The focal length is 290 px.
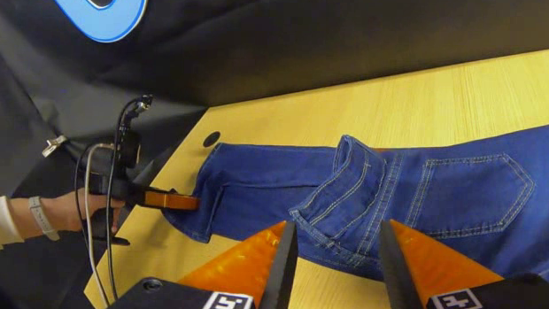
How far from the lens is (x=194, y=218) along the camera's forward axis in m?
0.466

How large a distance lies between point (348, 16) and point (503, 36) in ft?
0.783

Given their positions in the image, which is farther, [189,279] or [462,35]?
[462,35]

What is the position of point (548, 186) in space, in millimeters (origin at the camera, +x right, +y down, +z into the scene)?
(241, 52, 167)

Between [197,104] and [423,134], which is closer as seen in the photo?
[423,134]

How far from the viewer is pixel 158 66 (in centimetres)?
60.3

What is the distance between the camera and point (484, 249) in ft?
0.600

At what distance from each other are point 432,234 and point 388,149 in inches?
5.90

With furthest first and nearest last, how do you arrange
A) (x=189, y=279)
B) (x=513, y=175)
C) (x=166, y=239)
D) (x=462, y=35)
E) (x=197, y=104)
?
(x=197, y=104) > (x=166, y=239) > (x=462, y=35) > (x=513, y=175) > (x=189, y=279)

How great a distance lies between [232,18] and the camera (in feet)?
1.326

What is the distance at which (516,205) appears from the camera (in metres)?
0.182

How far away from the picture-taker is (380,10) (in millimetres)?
313

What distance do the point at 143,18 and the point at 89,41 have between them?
23.2cm

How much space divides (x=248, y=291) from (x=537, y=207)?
24.3cm

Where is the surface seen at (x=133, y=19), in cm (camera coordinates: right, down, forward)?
(-29.3, -27.3, 44.7)

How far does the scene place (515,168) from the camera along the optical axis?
0.206m

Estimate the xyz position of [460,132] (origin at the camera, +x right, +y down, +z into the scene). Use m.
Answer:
(0.237, -0.023, 0.308)

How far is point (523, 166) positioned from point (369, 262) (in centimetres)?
19.1

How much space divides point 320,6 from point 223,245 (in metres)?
0.419

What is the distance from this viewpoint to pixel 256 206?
41.7 cm

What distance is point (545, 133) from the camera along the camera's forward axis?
199mm

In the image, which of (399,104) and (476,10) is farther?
(399,104)

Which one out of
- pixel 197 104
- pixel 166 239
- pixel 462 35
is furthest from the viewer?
pixel 197 104
